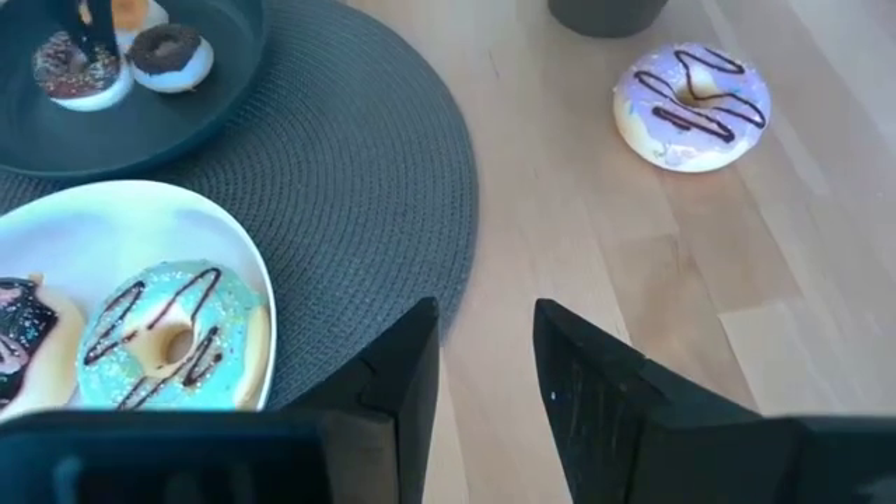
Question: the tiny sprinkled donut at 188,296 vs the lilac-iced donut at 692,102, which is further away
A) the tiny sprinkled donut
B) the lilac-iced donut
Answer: B

